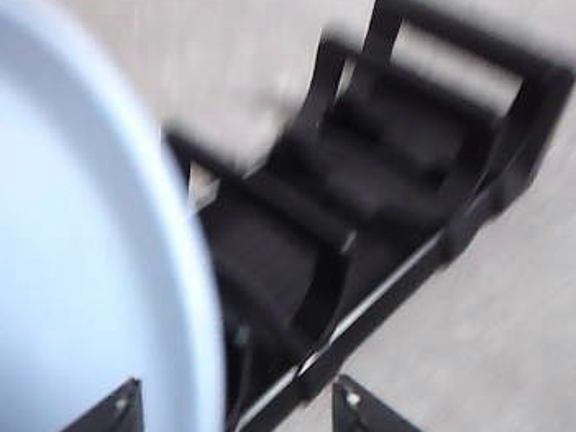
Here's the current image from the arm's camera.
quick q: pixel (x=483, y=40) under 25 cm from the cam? nope
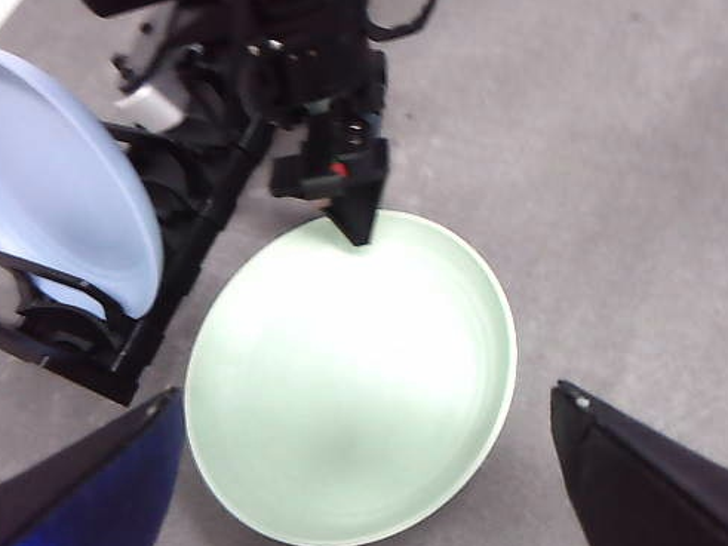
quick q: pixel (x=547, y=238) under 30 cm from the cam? nope
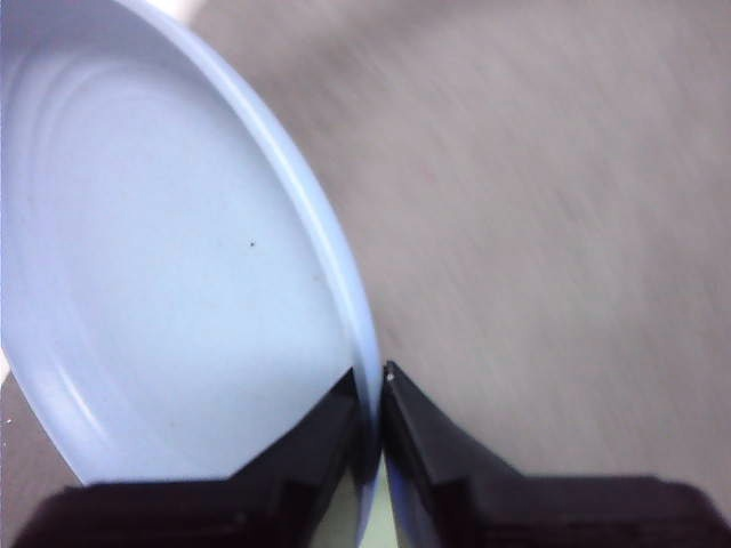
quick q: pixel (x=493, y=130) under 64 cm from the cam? yep
